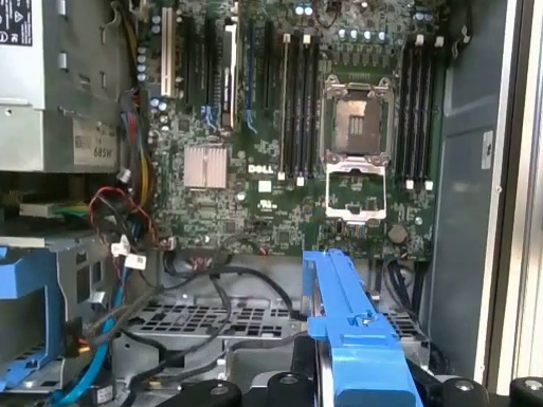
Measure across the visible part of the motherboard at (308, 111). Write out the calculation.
Physical size ≈ 31.2 cm
Opposite edges: (148, 110), (441, 113)
Size in the image = √((441 − 148)² + (113 − 110)²) = 293 px
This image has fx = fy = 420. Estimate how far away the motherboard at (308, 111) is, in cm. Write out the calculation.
Depth = focal length × physical size ÷ size in the image = 420 × 31.2 ÷ 293 = 44.7 cm
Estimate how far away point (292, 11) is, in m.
0.438
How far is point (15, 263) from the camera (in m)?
0.322
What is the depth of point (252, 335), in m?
0.400
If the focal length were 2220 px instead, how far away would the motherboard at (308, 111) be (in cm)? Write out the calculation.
Depth = focal length × physical size ÷ size in the image = 2220 × 31.2 ÷ 293 = 236.4 cm
